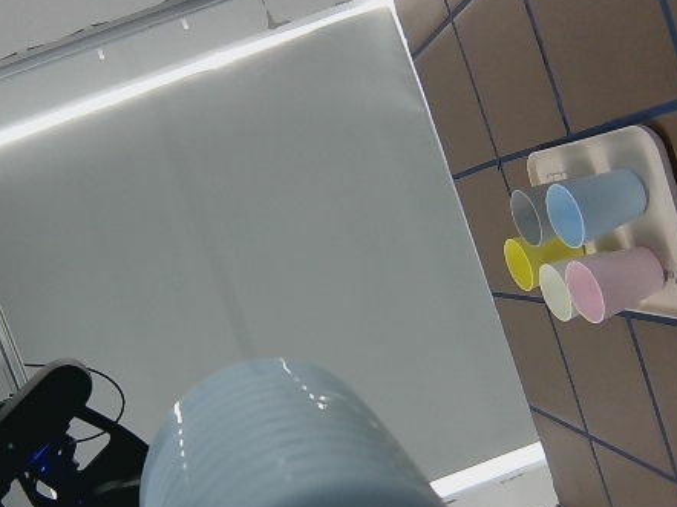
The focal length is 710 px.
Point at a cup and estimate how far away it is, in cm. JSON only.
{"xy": [588, 207], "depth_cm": 77.4}
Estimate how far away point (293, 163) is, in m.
2.48
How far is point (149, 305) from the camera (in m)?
2.54
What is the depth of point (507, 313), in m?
1.34
